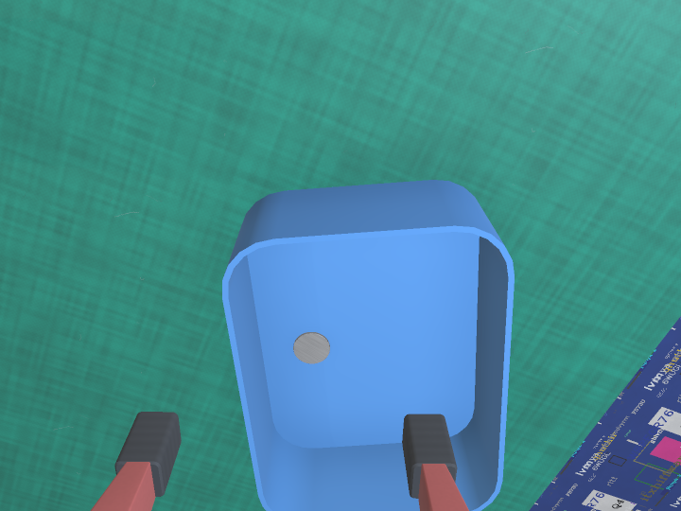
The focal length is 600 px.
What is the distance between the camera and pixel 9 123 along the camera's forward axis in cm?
32.2

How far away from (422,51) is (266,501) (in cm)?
26.6

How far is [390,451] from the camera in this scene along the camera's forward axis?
0.411 metres

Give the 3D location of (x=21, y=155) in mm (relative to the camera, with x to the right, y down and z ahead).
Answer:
(-174, -54, 330)

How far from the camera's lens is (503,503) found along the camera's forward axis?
44.9 cm

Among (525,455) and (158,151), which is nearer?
(158,151)

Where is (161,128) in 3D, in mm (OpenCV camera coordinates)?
(-96, -68, 324)

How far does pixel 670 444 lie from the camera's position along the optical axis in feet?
4.949

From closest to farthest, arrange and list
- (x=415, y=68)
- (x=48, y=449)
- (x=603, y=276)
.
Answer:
(x=415, y=68), (x=603, y=276), (x=48, y=449)

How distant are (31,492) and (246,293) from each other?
0.246 meters

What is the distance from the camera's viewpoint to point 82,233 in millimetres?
350

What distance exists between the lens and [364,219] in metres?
0.294

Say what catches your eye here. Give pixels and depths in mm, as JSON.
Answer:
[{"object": "coin", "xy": [311, 347], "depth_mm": 380}, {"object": "bin", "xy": [379, 336], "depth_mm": 380}]

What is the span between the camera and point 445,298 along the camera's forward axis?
0.368 meters

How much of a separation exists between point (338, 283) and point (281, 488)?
0.441 ft

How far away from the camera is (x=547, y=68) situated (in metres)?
0.313

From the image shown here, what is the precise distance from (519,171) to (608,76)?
0.214 ft

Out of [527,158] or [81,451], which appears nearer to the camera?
[527,158]
